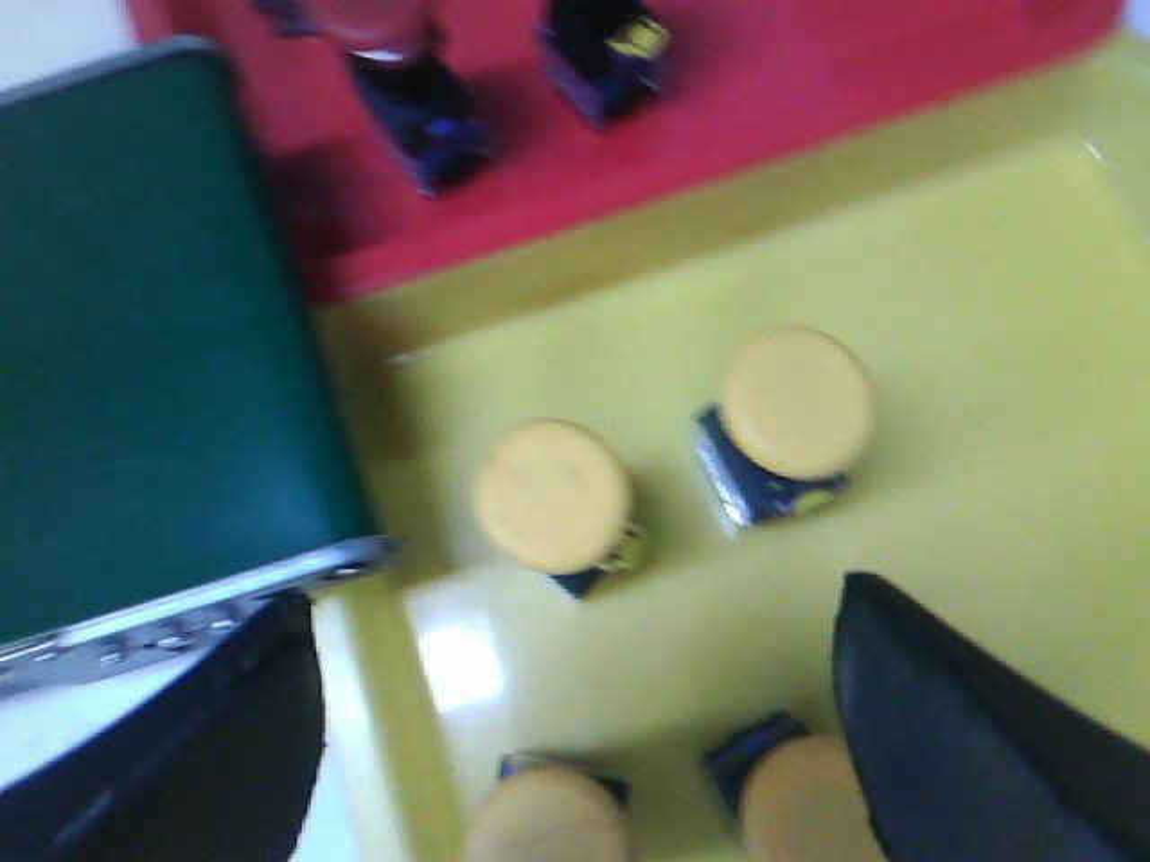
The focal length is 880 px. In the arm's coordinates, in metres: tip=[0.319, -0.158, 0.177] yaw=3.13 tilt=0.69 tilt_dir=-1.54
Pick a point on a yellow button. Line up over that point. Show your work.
Yellow button: pixel (796, 408)
Spot straight below the gripper: (607, 686)
Error right in the picture: about 0.050 m
Error up in the picture: about 0.064 m
Picture right, in the arm's axes = (cos(yaw), sin(yaw)) = (cos(3.13), sin(3.13)) = (-1.000, 0.012)
Picture up, in the arm's axes = (-sin(yaw), cos(yaw)) = (-0.012, -1.000)
Move = error right * picture right + error up * picture up = 0.050 * (-1.000, 0.012) + 0.064 * (-0.012, -1.000) = (-0.051, -0.063) m
Target = tip + move = (0.319, -0.158) + (-0.051, -0.063) = (0.268, -0.221) m
Length of the move = sqrt((-0.051)^2 + (-0.063)^2) = 0.081 m
Lined up before moving (within 0.02 m)? 0.081 >= 0.02, so no
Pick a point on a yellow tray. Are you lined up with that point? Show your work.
Yellow tray: pixel (964, 241)
Spot straight below the gripper: (607, 686)
Error right in the picture: about 0.129 m
Error up in the picture: about 0.148 m
Picture right, in the arm's axes = (cos(yaw), sin(yaw)) = (cos(3.13), sin(3.13)) = (-1.000, 0.012)
Picture up, in the arm's axes = (-sin(yaw), cos(yaw)) = (-0.012, -1.000)
Move = error right * picture right + error up * picture up = 0.129 * (-1.000, 0.012) + 0.148 * (-0.012, -1.000) = (-0.131, -0.146) m
Target = tip + move = (0.319, -0.158) + (-0.131, -0.146) = (0.188, -0.304) m
Length of the move = sqrt((-0.131)^2 + (-0.146)^2) = 0.196 m
Lined up (within 0.02 m)? 0.196 >= 0.02, so no
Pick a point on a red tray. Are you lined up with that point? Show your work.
Red tray: pixel (768, 76)
Spot straight below the gripper: (607, 686)
Error right in the picture: about 0.066 m
Error up in the picture: about 0.214 m
Picture right, in the arm's axes = (cos(yaw), sin(yaw)) = (cos(3.13), sin(3.13)) = (-1.000, 0.012)
Picture up, in the arm's axes = (-sin(yaw), cos(yaw)) = (-0.012, -1.000)
Move = error right * picture right + error up * picture up = 0.066 * (-1.000, 0.012) + 0.214 * (-0.012, -1.000) = (-0.069, -0.213) m
Target = tip + move = (0.319, -0.158) + (-0.069, -0.213) = (0.250, -0.371) m
Length of the move = sqrt((-0.069)^2 + (-0.213)^2) = 0.224 m
Lined up (within 0.02 m)? 0.224 >= 0.02, so no
